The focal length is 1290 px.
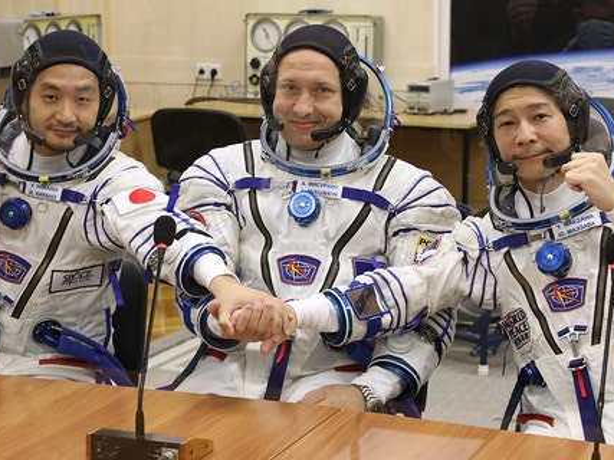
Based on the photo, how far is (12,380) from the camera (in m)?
2.35

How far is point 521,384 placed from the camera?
2.49 meters

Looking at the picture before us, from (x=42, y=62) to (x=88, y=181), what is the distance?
0.27m

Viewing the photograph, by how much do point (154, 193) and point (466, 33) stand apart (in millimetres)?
4182

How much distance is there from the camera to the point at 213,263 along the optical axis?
245 centimetres

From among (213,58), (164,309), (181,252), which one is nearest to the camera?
(181,252)

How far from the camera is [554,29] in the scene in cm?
641

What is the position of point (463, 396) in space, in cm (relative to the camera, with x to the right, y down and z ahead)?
(53, 56, 438)

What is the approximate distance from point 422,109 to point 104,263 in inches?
146

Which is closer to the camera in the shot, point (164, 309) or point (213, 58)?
point (164, 309)

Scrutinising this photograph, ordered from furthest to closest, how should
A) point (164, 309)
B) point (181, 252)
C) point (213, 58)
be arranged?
point (213, 58), point (164, 309), point (181, 252)

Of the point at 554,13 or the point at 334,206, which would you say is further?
the point at 554,13

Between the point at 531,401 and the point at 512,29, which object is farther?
the point at 512,29

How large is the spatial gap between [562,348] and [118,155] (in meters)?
1.03

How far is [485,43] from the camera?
655 centimetres

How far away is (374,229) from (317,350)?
28 centimetres

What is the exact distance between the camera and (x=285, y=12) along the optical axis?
22.6ft

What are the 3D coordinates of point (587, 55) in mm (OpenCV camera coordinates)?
(1370, -854, 6356)

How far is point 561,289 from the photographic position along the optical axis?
244 centimetres

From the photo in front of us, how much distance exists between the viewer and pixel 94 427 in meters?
2.09

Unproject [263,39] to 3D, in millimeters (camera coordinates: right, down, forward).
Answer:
(-227, -1004, 6821)

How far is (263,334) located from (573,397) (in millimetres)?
586

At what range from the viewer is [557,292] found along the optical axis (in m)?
2.45
